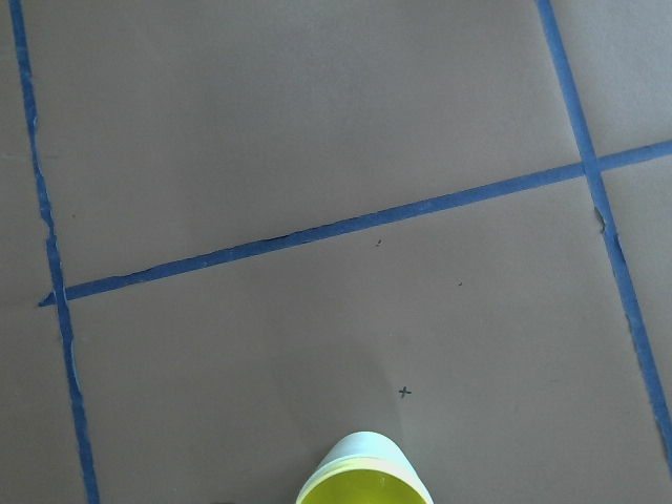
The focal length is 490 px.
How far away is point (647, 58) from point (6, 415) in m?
0.539

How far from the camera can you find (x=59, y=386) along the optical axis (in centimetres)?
35.9

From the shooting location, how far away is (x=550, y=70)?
1.160 ft

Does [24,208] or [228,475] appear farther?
[24,208]

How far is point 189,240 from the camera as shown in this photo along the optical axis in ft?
1.187

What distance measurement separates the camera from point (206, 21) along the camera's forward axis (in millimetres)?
376

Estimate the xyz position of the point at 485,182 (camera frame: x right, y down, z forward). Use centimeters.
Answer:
(10.7, -4.9, 35.0)

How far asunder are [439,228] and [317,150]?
4.19 inches

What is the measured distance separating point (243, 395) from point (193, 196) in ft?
0.494

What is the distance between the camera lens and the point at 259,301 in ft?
1.161

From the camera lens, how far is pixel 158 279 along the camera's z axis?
1.184 ft

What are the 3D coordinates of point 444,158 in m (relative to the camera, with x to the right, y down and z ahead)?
(0.078, -0.067, 0.354)

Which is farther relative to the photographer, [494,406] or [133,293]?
[133,293]

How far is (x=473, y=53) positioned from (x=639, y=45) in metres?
0.120

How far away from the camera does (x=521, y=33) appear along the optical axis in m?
0.358

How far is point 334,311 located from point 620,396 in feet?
0.668

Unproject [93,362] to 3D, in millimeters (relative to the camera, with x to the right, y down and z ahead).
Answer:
(-180, 83, 359)

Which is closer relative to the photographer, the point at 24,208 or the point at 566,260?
the point at 566,260

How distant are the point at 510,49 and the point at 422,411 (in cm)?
26.9

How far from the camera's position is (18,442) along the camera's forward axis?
0.358 m

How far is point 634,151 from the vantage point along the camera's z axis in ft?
1.129
